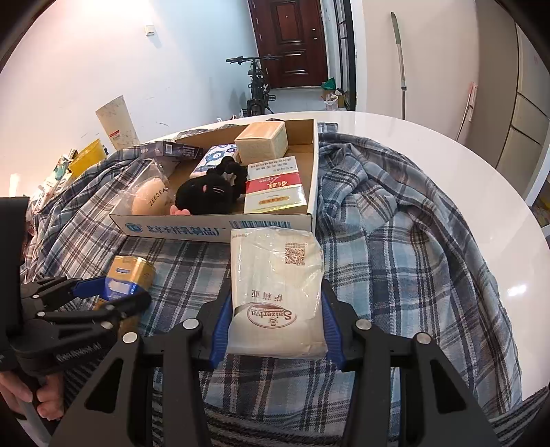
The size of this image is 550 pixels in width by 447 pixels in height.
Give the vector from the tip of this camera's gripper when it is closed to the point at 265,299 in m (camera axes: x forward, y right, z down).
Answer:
(-0.026, -0.005, -0.001)

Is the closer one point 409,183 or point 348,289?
point 348,289

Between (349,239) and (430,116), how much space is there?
1.576 metres

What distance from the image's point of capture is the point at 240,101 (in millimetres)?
2247

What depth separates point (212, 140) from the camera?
0.302 meters

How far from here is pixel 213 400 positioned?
0.330 feet

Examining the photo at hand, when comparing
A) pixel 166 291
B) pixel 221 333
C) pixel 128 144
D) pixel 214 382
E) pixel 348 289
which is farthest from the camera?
pixel 128 144

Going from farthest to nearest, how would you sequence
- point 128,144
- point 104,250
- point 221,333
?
point 128,144 → point 104,250 → point 221,333

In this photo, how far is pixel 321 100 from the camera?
8.456 ft

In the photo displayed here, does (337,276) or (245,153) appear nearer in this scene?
(337,276)

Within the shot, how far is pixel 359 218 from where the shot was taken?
0.178 meters

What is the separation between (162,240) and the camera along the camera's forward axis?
21.6 cm

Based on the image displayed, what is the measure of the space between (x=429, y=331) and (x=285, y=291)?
0.393ft

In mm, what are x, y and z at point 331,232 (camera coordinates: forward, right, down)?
(177, 49, 3)

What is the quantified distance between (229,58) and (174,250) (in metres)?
2.552

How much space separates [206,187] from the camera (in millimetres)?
191

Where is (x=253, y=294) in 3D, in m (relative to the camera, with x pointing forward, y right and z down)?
(0.105, -0.011, 0.033)

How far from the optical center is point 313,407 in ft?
0.316

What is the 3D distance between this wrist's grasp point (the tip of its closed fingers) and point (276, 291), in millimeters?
24

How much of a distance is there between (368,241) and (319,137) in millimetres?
186

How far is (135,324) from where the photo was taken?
145 millimetres

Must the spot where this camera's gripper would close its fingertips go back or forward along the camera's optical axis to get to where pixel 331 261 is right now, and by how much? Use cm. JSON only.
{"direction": "forward", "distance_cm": 3.2}

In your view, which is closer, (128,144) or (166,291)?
(166,291)

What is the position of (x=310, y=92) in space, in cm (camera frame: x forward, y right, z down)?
(295.9, 61.1, -229.3)

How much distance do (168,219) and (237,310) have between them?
12.0 cm

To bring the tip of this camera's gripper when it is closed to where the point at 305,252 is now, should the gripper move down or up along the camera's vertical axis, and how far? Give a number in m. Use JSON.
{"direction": "up", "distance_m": 0.023}

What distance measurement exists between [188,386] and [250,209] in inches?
5.94
